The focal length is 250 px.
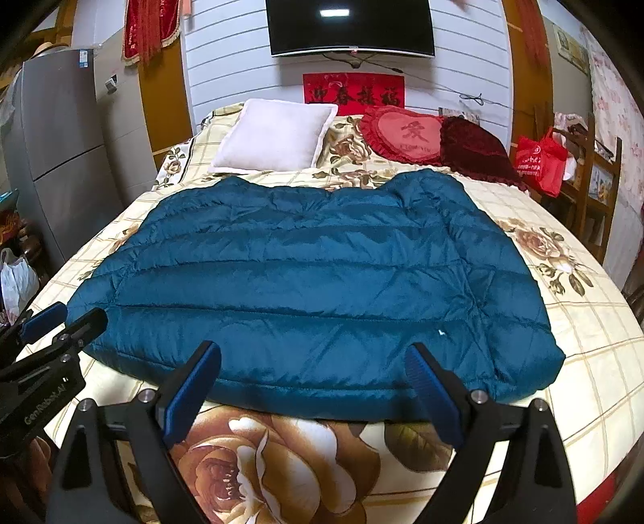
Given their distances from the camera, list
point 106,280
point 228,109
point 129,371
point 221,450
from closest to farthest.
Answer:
point 221,450 → point 129,371 → point 106,280 → point 228,109

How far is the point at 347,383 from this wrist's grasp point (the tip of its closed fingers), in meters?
0.045

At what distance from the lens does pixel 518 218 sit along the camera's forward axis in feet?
1.452

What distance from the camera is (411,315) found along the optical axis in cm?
17.8

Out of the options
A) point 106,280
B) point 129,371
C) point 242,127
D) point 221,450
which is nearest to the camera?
point 221,450

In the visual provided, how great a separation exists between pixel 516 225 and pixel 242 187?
22.95 inches

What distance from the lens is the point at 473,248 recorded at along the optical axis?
20.0 cm

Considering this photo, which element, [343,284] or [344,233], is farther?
[344,233]

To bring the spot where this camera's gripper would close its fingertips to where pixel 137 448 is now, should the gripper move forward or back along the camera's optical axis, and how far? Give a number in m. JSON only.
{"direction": "back", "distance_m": 0.088}

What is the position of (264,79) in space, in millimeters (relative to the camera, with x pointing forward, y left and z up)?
(924, 229, 974)

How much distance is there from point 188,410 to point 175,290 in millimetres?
165

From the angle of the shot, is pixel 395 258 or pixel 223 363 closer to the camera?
pixel 223 363

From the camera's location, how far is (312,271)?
0.664ft

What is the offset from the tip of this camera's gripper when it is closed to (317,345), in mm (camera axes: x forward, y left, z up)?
(32, -3, -11)

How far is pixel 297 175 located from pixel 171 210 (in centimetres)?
46.4

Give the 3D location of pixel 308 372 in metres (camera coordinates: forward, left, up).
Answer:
(0.152, 0.001, -0.063)

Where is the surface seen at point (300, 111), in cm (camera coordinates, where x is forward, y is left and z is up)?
(80.2, 3.9, 63.4)

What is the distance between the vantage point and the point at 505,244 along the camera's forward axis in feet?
0.621

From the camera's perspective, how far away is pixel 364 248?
22.0 centimetres

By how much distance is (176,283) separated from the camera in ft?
0.706

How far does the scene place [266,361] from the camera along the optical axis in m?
0.157

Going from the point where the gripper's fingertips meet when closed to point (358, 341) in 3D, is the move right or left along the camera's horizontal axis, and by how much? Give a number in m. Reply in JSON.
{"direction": "right", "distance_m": 0.031}

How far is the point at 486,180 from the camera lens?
2.535 ft

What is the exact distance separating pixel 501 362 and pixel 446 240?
13.1 centimetres

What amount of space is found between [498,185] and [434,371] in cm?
93.3

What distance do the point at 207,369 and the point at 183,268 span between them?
169mm

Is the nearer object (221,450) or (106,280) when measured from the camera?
(221,450)
